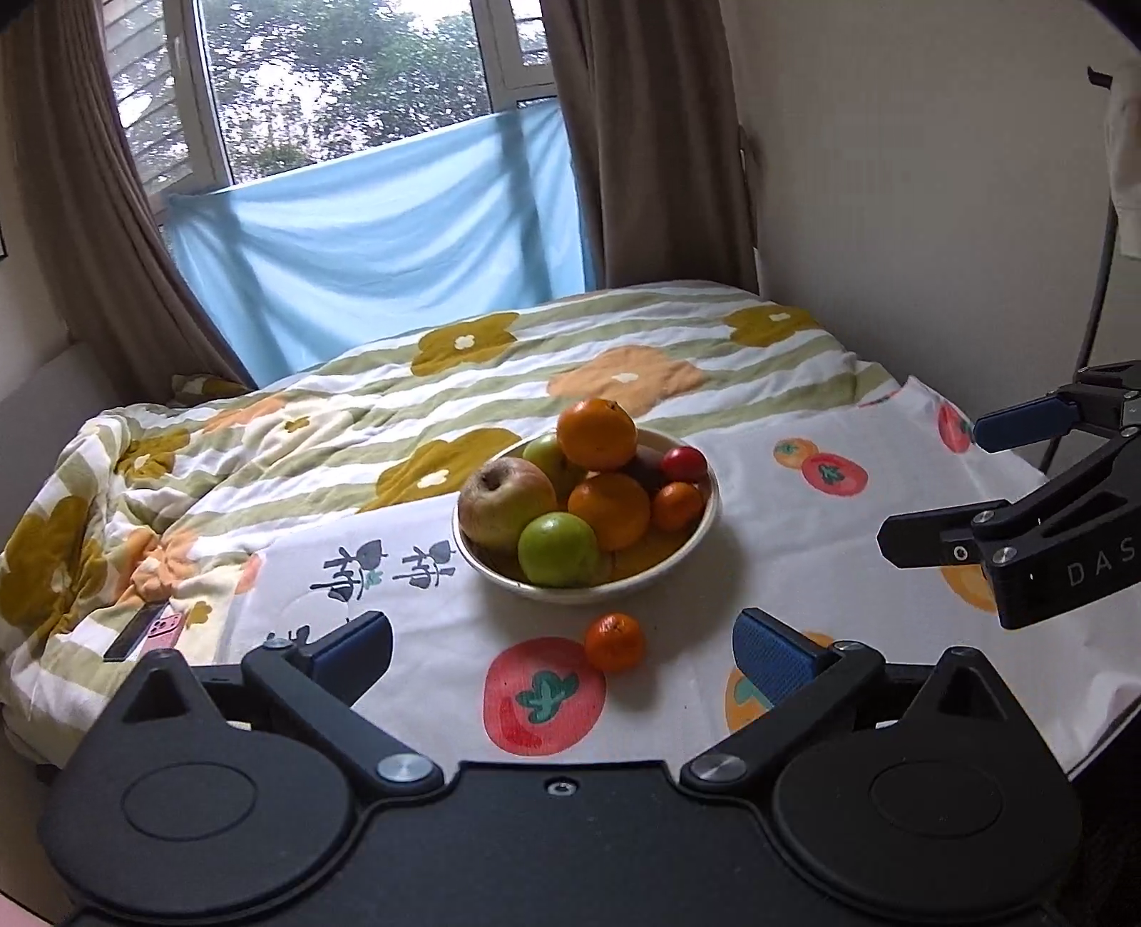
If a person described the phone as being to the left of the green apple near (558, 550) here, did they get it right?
Yes.
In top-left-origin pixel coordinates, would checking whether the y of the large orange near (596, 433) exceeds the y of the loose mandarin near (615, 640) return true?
No.
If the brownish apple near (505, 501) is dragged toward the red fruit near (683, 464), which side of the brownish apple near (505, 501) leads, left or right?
Right.
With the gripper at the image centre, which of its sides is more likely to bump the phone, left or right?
Left.
